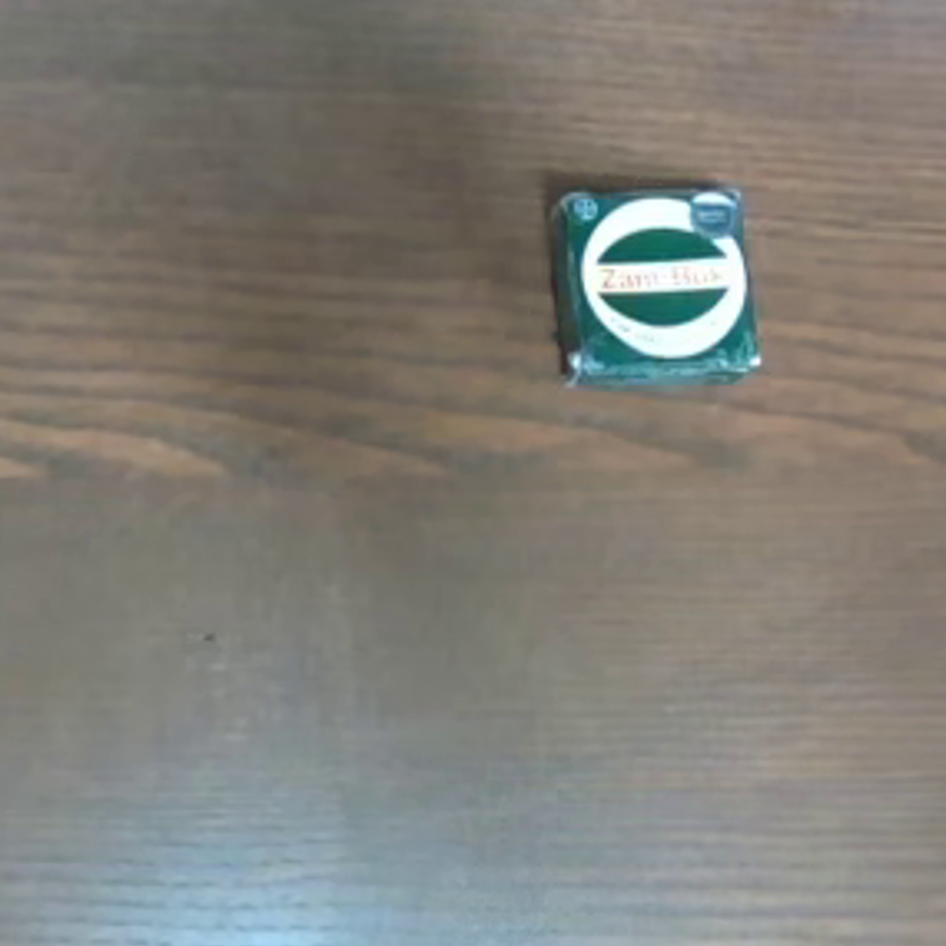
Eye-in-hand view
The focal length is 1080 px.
Q: the green packet at pixel x=655, y=287 broader than 13 centimeters
(yes/no)
A: No
